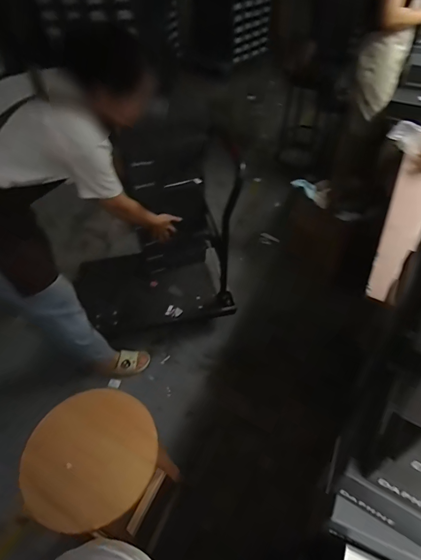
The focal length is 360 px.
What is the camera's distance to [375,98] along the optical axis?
1.905 m

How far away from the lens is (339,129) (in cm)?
217.8

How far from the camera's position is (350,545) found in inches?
20.78

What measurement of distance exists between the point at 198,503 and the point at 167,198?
125.2 cm

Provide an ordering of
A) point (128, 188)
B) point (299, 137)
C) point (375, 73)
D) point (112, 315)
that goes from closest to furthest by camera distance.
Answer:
1. point (128, 188)
2. point (112, 315)
3. point (375, 73)
4. point (299, 137)

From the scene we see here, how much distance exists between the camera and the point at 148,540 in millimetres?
1029

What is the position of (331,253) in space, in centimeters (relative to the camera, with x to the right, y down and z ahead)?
(59.1, -12.7, 173.5)

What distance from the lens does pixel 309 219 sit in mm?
1787

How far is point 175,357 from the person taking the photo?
156.9 centimetres

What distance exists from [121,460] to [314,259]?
1.351m

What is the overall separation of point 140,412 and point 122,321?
31.27 inches

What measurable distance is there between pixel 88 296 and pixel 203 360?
22.71 inches

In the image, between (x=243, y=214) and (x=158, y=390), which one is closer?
(x=158, y=390)

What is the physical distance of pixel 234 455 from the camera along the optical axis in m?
1.537

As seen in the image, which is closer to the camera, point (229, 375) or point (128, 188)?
point (128, 188)

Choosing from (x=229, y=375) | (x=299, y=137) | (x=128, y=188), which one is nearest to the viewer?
(x=128, y=188)

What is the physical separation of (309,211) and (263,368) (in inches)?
31.77

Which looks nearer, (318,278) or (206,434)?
(206,434)

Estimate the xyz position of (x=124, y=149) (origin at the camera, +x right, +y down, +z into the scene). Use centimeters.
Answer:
(-30.0, -45.3, 123.5)

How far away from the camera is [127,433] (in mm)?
733

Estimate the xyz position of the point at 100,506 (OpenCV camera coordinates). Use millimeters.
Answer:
(-213, 439, 688)

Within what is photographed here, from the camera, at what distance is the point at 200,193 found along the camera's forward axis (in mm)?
1486

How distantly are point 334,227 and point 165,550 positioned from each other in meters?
1.549
